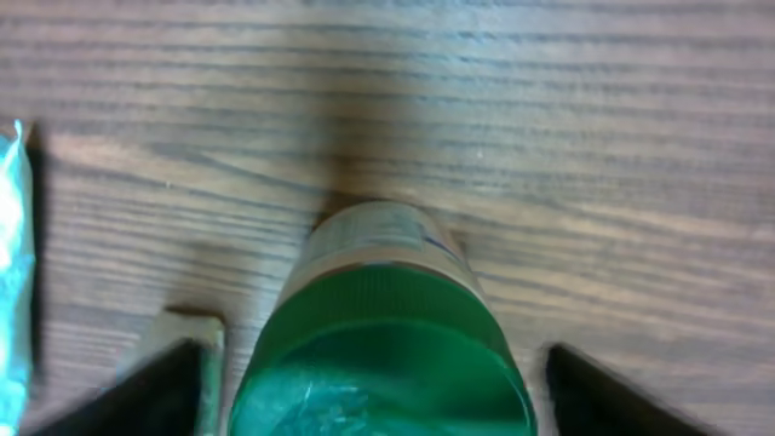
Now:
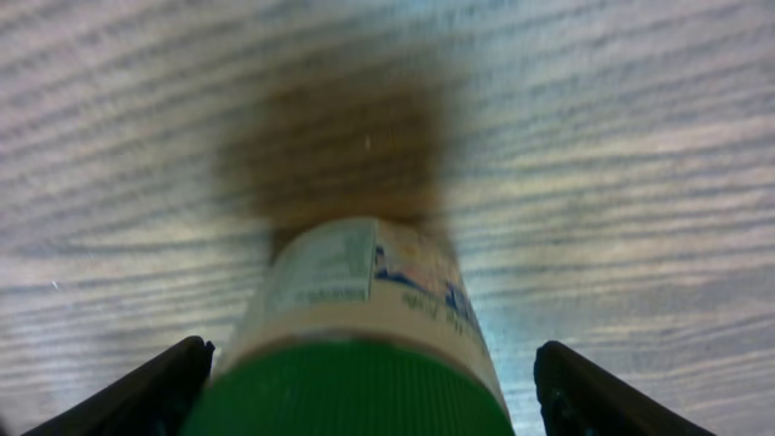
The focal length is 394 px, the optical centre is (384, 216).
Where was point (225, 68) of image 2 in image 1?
[399, 61]
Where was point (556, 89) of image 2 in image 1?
[624, 161]
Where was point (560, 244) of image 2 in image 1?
[585, 277]
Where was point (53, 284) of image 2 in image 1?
[167, 183]
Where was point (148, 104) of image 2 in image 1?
[325, 66]
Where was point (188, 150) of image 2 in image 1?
[339, 112]
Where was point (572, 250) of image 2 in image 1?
[592, 284]
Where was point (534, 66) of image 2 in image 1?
[616, 140]
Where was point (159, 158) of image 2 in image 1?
[313, 110]
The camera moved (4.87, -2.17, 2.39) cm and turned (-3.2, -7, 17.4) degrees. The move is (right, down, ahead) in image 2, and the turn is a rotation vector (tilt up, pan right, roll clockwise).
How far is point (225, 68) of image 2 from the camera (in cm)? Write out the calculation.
Same point in image 1: (399, 61)
Lens distortion: small
Corrected for the turn = (399, 61) rotated by (3.2, 7, -17.4) degrees = (396, 30)
Disparity in x = 396 - 225 = 171 px
Pixels from centre = 396 - 384 = 12 px
Depth = (focal length * move right - pixels from centre * move ahead) / disparity = (394 * 4.87 - 12 * 2.39) / 171 = (1918.78 - 28.68) / 171 = 1890.1 / 171 = 11.1 cm
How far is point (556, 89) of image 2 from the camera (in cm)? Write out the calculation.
Same point in image 1: (624, 161)
Lens distortion: small
Corrected for the turn = (624, 161) rotated by (3.2, 7, -17.4) degrees = (664, 49)
Disparity in x = 664 - 556 = 108 px
Pixels from centre = 664 - 384 = 280 px
Depth = (focal length * move right - pixels from centre * move ahead) / disparity = (394 * 4.87 - 280 * 2.39) / 108 = (1918.78 - 669.2) / 108 = 1249.58 / 108 = 11.6 cm
